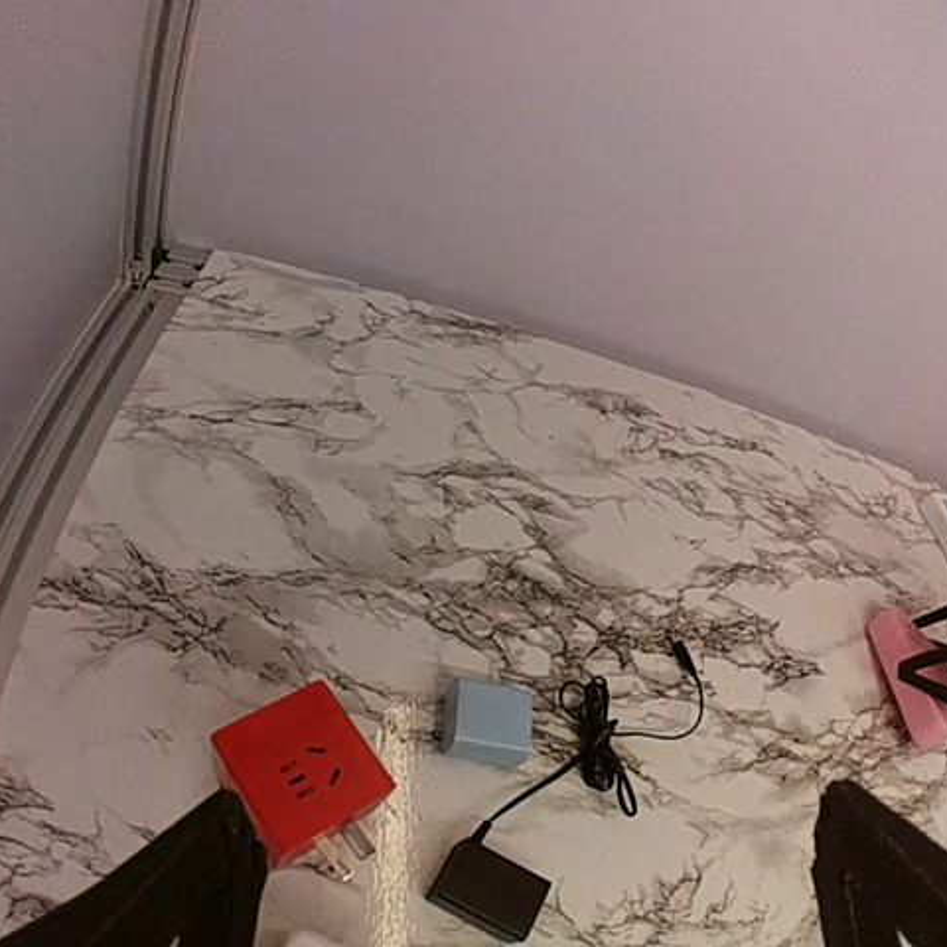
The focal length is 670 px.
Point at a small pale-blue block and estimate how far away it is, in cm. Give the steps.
Location: (488, 715)
Edge pixels: (445, 716), (529, 730)
Apparent size = sqrt((529 - 445)^2 + (730 - 716)^2) = 85 px
Actual size ≈ 4.5 cm
Distance = focal length * actual size / apparent size = 670 * 4.5 / 85 = 35.5 cm
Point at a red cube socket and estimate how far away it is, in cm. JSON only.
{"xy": [304, 770], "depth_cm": 24.8}
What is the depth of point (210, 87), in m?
0.431
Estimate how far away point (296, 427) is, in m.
0.440
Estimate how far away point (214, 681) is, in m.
0.310
